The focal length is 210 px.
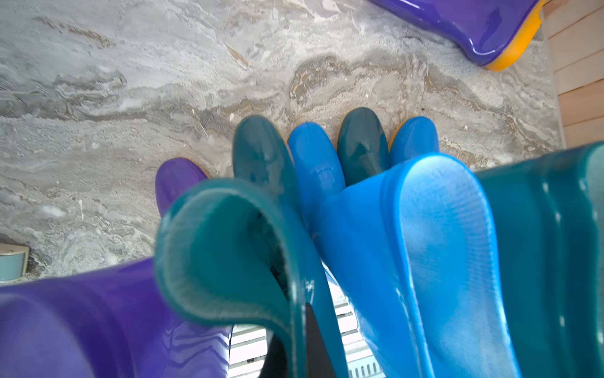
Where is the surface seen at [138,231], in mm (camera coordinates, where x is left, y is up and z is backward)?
(249, -56, -334)

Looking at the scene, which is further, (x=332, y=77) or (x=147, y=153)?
(x=332, y=77)

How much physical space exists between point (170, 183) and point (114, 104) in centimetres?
16.5

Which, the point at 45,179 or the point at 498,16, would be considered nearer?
the point at 45,179

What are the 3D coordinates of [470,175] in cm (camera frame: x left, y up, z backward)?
(-8.2, 0.8, -9.9)

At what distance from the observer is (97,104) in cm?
32.8

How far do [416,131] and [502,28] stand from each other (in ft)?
0.683

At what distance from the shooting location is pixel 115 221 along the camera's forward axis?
12.99 inches

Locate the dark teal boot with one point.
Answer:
[228,255]

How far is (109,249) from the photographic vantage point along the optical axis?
329 mm

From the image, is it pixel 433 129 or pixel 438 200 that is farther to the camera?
pixel 433 129

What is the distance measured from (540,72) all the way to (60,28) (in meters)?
0.850

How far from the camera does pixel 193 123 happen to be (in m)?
0.344

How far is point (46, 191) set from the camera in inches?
12.58

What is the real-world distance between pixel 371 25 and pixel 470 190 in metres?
0.394

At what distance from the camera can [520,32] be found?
1.119 ft

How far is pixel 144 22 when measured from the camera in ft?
1.102

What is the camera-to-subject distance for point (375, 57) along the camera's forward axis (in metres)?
0.378
